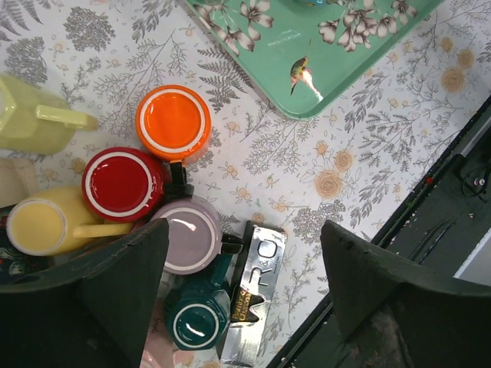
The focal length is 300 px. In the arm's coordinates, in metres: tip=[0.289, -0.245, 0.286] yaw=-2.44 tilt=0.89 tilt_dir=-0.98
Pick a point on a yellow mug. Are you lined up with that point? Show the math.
Yellow mug: at (51, 222)
Spot straight below the gripper: (217, 203)
Offset right in the image ≈ -0.169 m
Offset up in the image ≈ -0.016 m
Image right, in the arm's axes = (cos(yaw), sin(yaw)) = (cos(-2.44), sin(-2.44)) = (-0.764, -0.645)
Image up, in the arm's axes = (-sin(yaw), cos(yaw)) = (0.645, -0.764)
Move = offset right × image right + offset up × image up = -0.169 × (-0.764, -0.645) + (-0.016) × (0.645, -0.764) = (0.119, 0.121) m
Target = tip + move = (0.289, -0.245) + (0.119, 0.121) = (0.408, -0.124) m
Distance to move = √(0.119² + 0.121²) = 0.170 m
Lined up (within 0.02 m)? 0.170 ≥ 0.02, so no
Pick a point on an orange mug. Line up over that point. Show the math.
Orange mug: at (173, 120)
Spot straight below the gripper: (217, 203)
Offset right in the image ≈ -0.054 m
Offset up in the image ≈ 0.094 m
Image right, in the arm's axes = (cos(yaw), sin(yaw)) = (cos(-2.44), sin(-2.44)) = (-0.764, -0.645)
Image up, in the arm's axes = (-sin(yaw), cos(yaw)) = (0.645, -0.764)
Move = offset right × image right + offset up × image up = -0.054 × (-0.764, -0.645) + 0.094 × (0.645, -0.764) = (0.102, -0.037) m
Target = tip + move = (0.289, -0.245) + (0.102, -0.037) = (0.391, -0.282) m
Distance to move = √(0.102² + (-0.037)²) = 0.109 m
Already lined up (within 0.02 m)? 0.109 ≥ 0.02, so no
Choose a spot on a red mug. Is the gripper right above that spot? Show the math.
Red mug: at (123, 179)
Spot straight below the gripper: (217, 203)
Offset right in the image ≈ -0.105 m
Offset up in the image ≈ 0.028 m
Image right, in the arm's axes = (cos(yaw), sin(yaw)) = (cos(-2.44), sin(-2.44)) = (-0.764, -0.645)
Image up, in the arm's axes = (-sin(yaw), cos(yaw)) = (0.645, -0.764)
Move = offset right × image right + offset up × image up = -0.105 × (-0.764, -0.645) + 0.028 × (0.645, -0.764) = (0.098, 0.046) m
Target = tip + move = (0.289, -0.245) + (0.098, 0.046) = (0.387, -0.199) m
Distance to move = √(0.098² + 0.046²) = 0.108 m
Lined up (within 0.02 m)? 0.108 ≥ 0.02, so no
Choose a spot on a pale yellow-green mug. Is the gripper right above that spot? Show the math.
Pale yellow-green mug: at (38, 122)
Spot straight below the gripper: (217, 203)
Offset right in the image ≈ -0.193 m
Offset up in the image ≈ 0.088 m
Image right, in the arm's axes = (cos(yaw), sin(yaw)) = (cos(-2.44), sin(-2.44)) = (-0.764, -0.645)
Image up, in the arm's axes = (-sin(yaw), cos(yaw)) = (0.645, -0.764)
Move = offset right × image right + offset up × image up = -0.193 × (-0.764, -0.645) + 0.088 × (0.645, -0.764) = (0.204, 0.057) m
Target = tip + move = (0.289, -0.245) + (0.204, 0.057) = (0.493, -0.188) m
Distance to move = √(0.204² + 0.057²) = 0.212 m
Lined up (within 0.02 m)? 0.212 ≥ 0.02, so no
